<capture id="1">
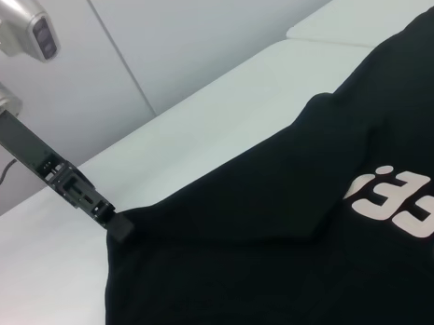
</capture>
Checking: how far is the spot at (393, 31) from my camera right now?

The distance from the camera to the spot at (393, 31) is 0.664 metres.

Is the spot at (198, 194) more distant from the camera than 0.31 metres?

yes

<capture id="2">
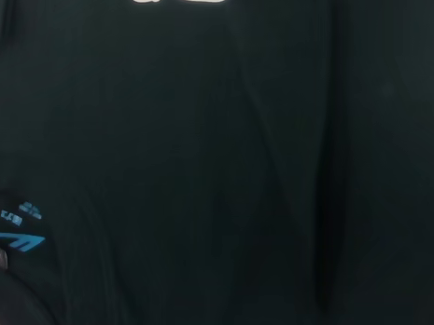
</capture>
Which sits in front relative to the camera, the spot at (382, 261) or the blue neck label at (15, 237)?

Between the spot at (382, 261) and the blue neck label at (15, 237), the one more in the foreground is the spot at (382, 261).

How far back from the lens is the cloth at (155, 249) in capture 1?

The depth of the cloth at (155, 249) in capture 1 is 0.479 metres.

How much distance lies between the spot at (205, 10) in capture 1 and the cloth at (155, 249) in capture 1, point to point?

In the real scene, the spot at (205, 10) in capture 1 and the cloth at (155, 249) in capture 1 are separated by 0.470 metres, point to point.

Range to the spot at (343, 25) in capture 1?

The spot at (343, 25) in capture 1 appears at a camera distance of 0.758 metres.

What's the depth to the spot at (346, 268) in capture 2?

The z-distance from the camera to the spot at (346, 268) in capture 2 is 0.210 metres.

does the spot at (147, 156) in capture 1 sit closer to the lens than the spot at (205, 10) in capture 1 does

yes

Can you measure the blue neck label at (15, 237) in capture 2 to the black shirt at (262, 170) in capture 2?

The black shirt at (262, 170) in capture 2 lies at a distance from the blue neck label at (15, 237) in capture 2 of about 0.145 metres.

